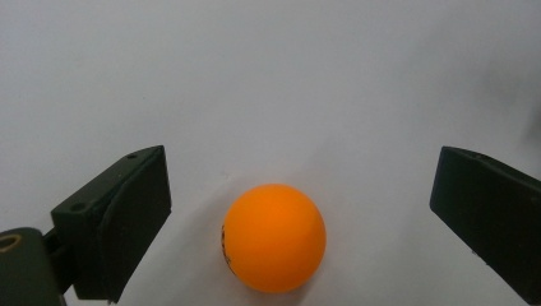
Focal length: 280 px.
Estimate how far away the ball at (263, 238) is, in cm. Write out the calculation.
Real span ≈ 3.8 cm
Endpoints: (222, 238), (326, 238)
Span in pixels = 326 − 222 = 104 px
Depth = focal length × real span / span in pixels = 280 × 3.8 / 104 = 10.2 cm
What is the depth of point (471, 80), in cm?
21.2
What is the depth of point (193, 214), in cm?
13.0
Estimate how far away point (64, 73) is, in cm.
16.5
